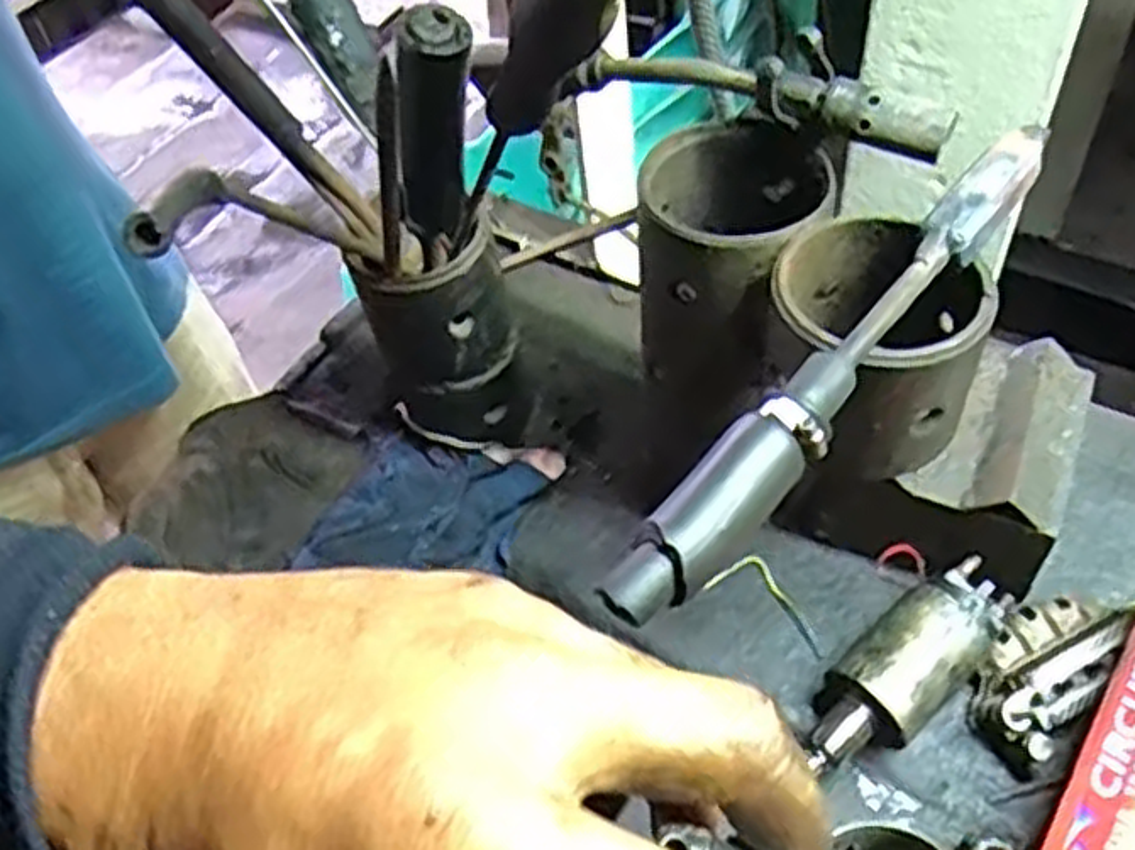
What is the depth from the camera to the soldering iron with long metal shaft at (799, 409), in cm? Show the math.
Edge pixels: (1045, 145), (619, 617)
True size parallel to the image plane: about 23.9 cm
Apparent size = sqrt((1045 - 619)^2 + (617 - 145)^2) = 636 px
Focal length: about 1050 px
Distance from the camera = focal length * true size / apparent size = 1050 * 23.9 / 636 = 39.5 cm
